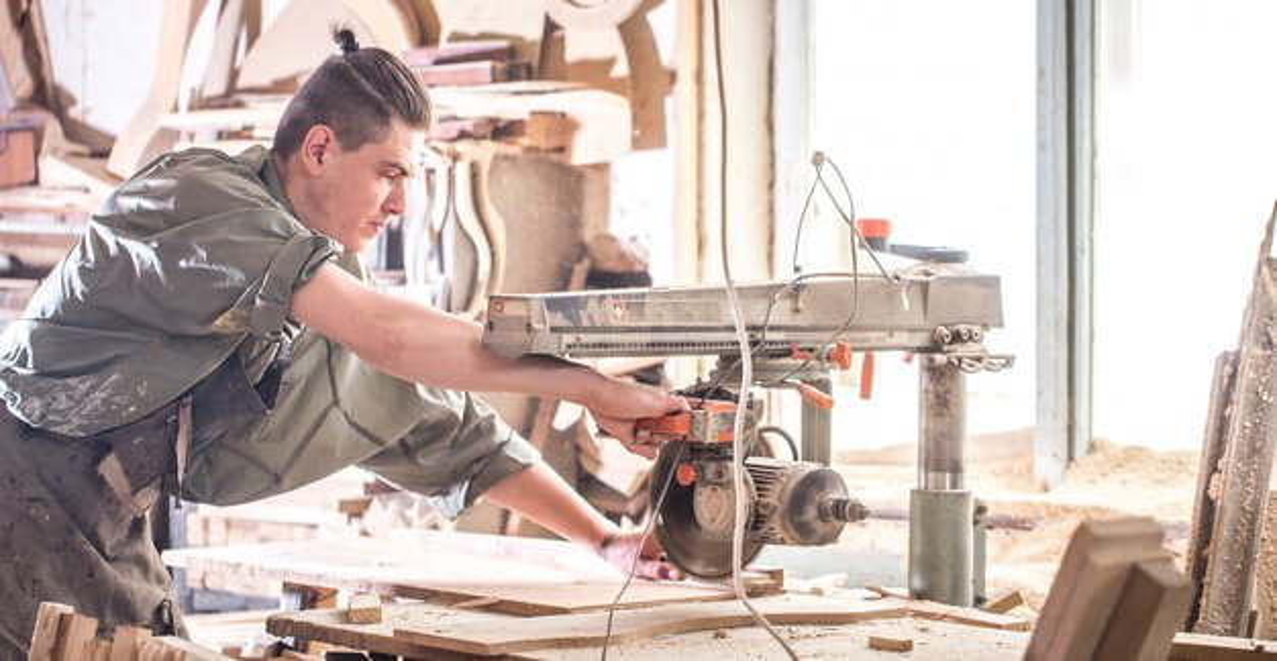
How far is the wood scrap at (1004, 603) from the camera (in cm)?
269.7
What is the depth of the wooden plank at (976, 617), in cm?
243.4
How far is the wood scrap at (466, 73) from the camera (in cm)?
419.1
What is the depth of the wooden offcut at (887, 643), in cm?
211.1
